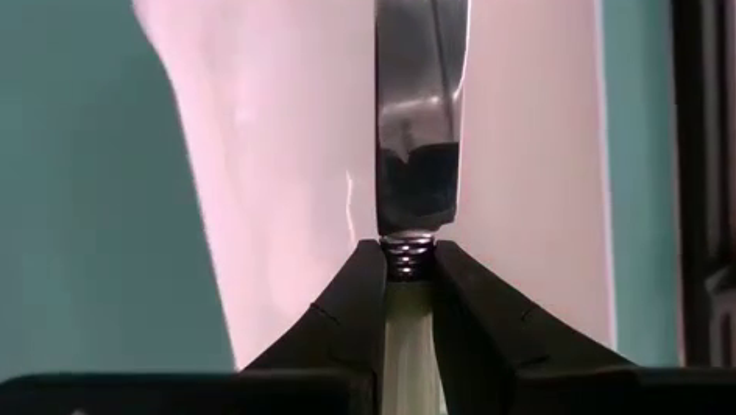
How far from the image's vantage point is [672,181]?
0.897 feet

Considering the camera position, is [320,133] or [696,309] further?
[696,309]

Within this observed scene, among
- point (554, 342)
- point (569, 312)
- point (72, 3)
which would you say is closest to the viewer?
point (554, 342)

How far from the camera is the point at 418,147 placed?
9.8 cm

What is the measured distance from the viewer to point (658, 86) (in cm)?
25.9

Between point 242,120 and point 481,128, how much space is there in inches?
4.41

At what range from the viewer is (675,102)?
263mm

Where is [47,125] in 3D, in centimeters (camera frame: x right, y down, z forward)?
(-13.4, -3.4, 21.0)

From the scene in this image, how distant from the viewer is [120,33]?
0.679 feet

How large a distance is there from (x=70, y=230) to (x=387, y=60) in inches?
7.39

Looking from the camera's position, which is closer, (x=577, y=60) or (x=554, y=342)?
(x=554, y=342)

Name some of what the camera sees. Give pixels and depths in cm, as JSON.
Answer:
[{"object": "handle", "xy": [403, 350], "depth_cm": 10.3}, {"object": "collar", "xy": [403, 259], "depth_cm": 10.1}]

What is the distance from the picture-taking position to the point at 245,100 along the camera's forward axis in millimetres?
222

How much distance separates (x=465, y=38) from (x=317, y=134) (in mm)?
144

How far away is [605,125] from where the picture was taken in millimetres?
258

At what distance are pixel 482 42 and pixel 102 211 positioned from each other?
0.188 meters

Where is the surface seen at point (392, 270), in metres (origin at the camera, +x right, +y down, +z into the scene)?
(0.005, 0.012, 0.100)

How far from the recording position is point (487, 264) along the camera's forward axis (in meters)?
0.260
